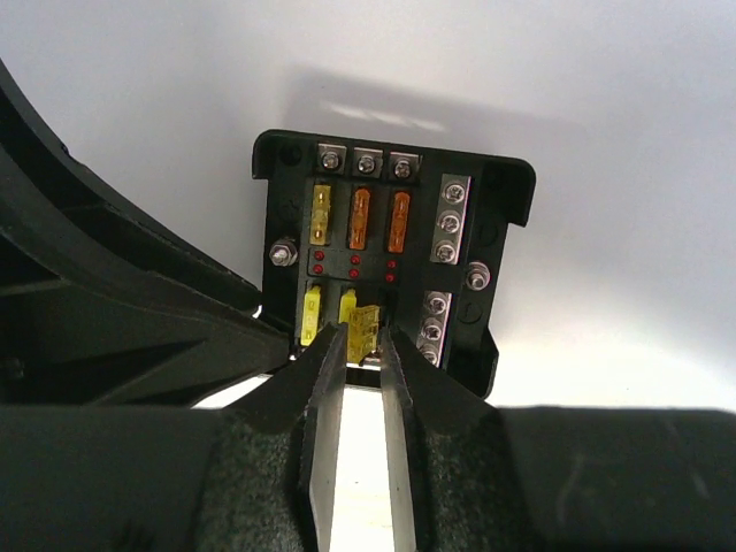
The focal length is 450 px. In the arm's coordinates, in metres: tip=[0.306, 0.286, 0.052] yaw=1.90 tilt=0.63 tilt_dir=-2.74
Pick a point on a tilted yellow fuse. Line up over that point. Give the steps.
Tilted yellow fuse: pixel (365, 326)
Going straight down, the gripper lands at: (355, 327)
Gap right in the image ≈ 0.003 m
Gap up in the image ≈ 0.000 m
Image right, in the arm's axes = (cos(yaw), sin(yaw)) = (cos(1.90), sin(1.90)) = (-0.323, 0.946)
Image up, in the arm's axes = (-sin(yaw), cos(yaw)) = (-0.946, -0.323)
Move = gap right × image right + gap up × image up = 0.003 × (-0.323, 0.946) + 0.000 × (-0.946, -0.323) = (-0.001, 0.003) m
Goal = tip + move = (0.306, 0.286) + (-0.001, 0.003) = (0.305, 0.289) m
Length of the move = √((-0.001)² + 0.003²) = 0.003 m
Lined up already (within 0.02 m)? 0.003 < 0.02, so yes
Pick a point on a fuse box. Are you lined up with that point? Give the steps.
Fuse box: pixel (391, 246)
Going straight down, the gripper lands at: (355, 327)
Gap right in the image ≈ 0.012 m
Gap up in the image ≈ 0.029 m
Image right, in the arm's axes = (cos(yaw), sin(yaw)) = (cos(1.90), sin(1.90)) = (-0.323, 0.946)
Image up, in the arm's axes = (-sin(yaw), cos(yaw)) = (-0.946, -0.323)
Move = gap right × image right + gap up × image up = 0.012 × (-0.323, 0.946) + 0.029 × (-0.946, -0.323) = (-0.031, 0.002) m
Goal = tip + move = (0.306, 0.286) + (-0.031, 0.002) = (0.275, 0.288) m
Length of the move = √((-0.031)² + 0.002²) = 0.031 m
Lined up (within 0.02 m)? 0.031 ≥ 0.02, so no
